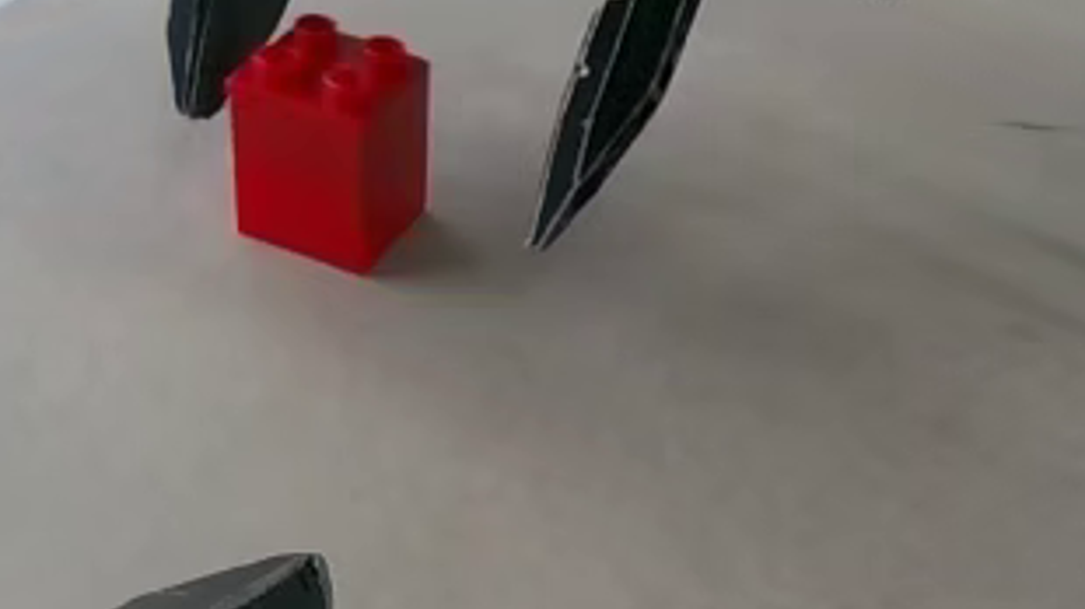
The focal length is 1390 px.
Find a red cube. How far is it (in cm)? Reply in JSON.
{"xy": [330, 106], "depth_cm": 27.6}
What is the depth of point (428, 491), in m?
0.25
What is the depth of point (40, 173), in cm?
29.7
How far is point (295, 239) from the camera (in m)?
0.29
